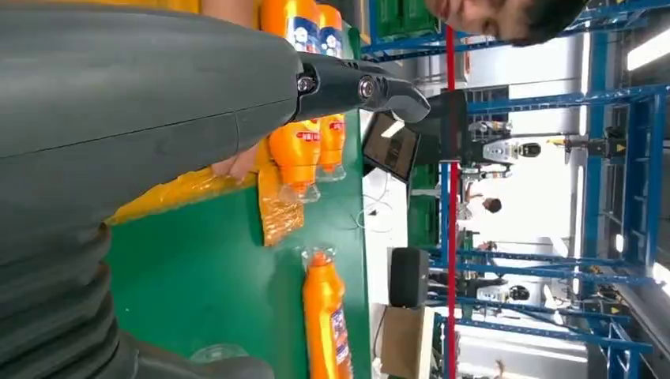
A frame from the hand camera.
The estimated depth of the surface at (264, 23) from the camera is 0.461 m.
